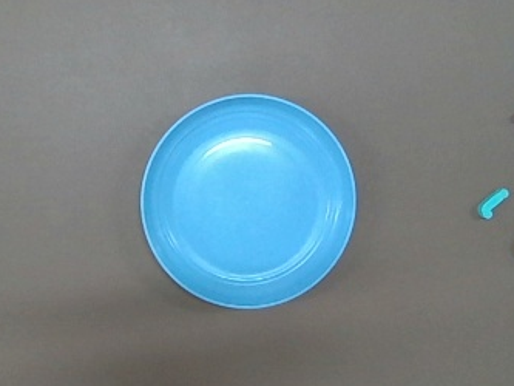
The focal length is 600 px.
| the blue plate @ (249, 192) measured width | 0.20 metres |
| camera-to-blue plate @ (249, 192) distance | 0.57 metres |
